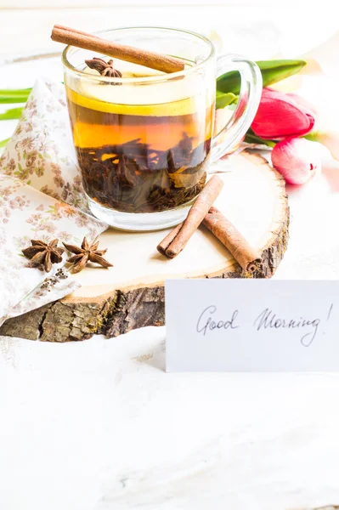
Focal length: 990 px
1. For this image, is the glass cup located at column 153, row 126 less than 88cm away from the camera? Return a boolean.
true
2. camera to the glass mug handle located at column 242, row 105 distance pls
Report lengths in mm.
around 553mm
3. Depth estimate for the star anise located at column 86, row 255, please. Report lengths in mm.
around 503mm
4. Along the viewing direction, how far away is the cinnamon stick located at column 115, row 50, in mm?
around 508mm
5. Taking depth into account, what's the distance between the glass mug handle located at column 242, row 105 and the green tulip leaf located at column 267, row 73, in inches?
around 3.4in
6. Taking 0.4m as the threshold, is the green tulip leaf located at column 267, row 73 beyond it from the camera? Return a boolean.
true
